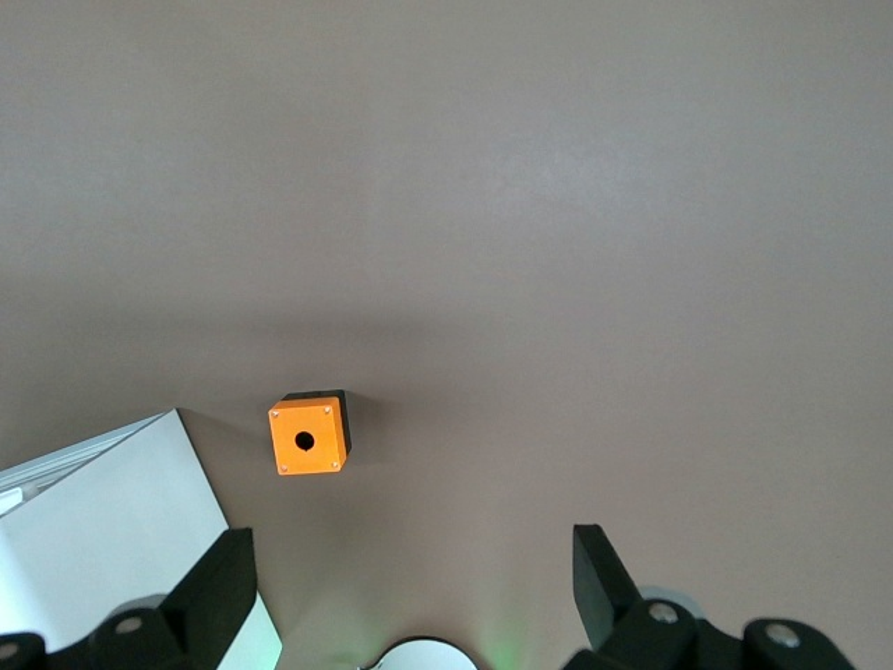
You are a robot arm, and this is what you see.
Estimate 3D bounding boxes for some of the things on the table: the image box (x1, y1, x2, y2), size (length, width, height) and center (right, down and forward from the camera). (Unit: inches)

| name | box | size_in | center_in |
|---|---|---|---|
| orange cube | [269, 389, 352, 476] | [3.3, 3.3, 2.4] | [-5.8, 4.2, 24.4] |

